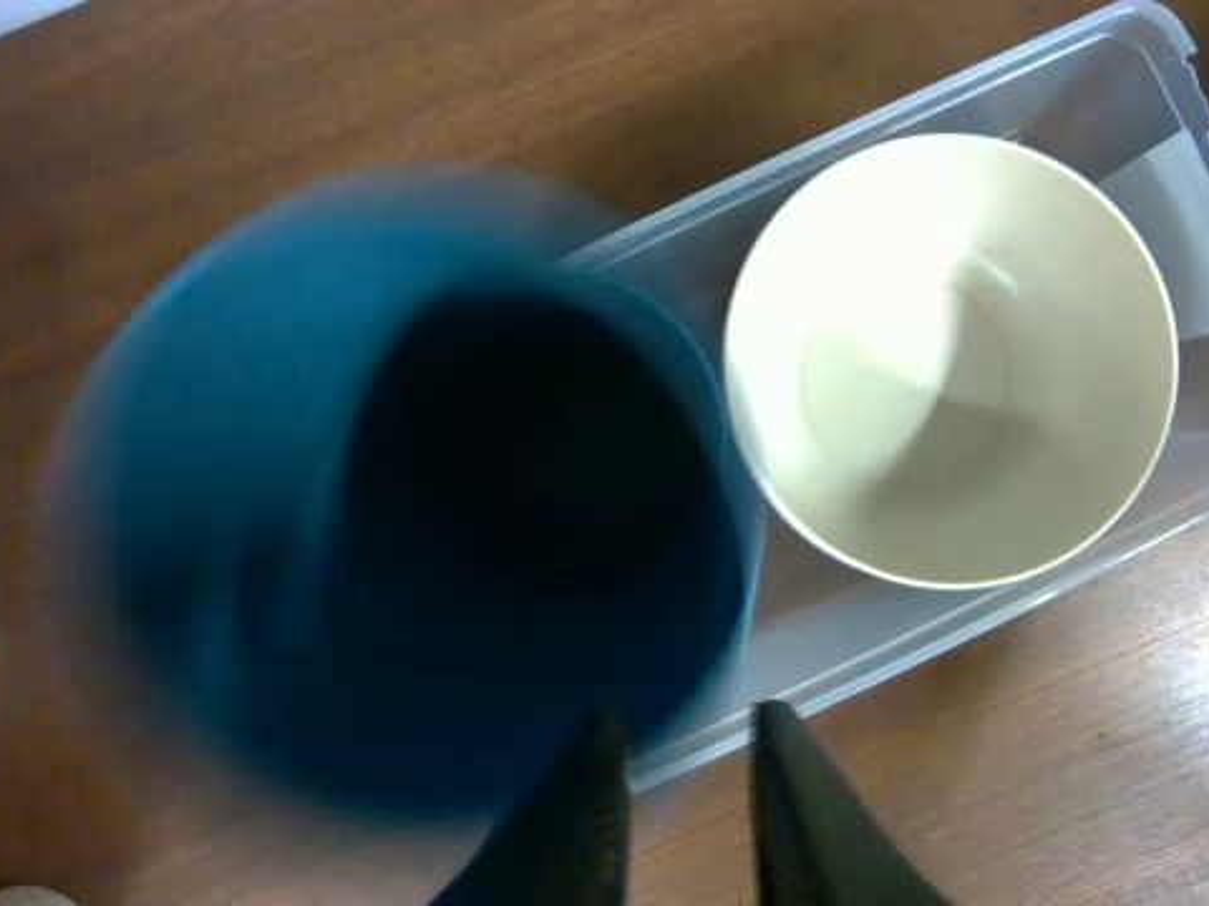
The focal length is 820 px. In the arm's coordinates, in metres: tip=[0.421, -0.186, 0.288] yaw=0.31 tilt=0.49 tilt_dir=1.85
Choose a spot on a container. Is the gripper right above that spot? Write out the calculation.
Container: pixel (1089, 91)
Going straight down, the gripper lands at: (685, 547)
Offset right in the picture ~ 0.155 m
Offset up in the picture ~ 0.183 m
Picture right, in the arm's axes = (cos(yaw), sin(yaw)) = (cos(0.31), sin(0.31)) = (0.952, 0.305)
Picture up, in the arm's axes = (-sin(yaw), cos(yaw)) = (-0.305, 0.952)
Move = offset right * picture right + offset up * picture up = 0.155 * (0.952, 0.305) + 0.183 * (-0.305, 0.952) = (0.092, 0.221) m
Goal = tip + move = (0.421, -0.186) + (0.092, 0.221) = (0.513, 0.035) m
Distance to move = sqrt(0.092**2 + 0.221**2) = 0.239 m
Lined up (within 0.02 m)? 0.239 >= 0.02, so no
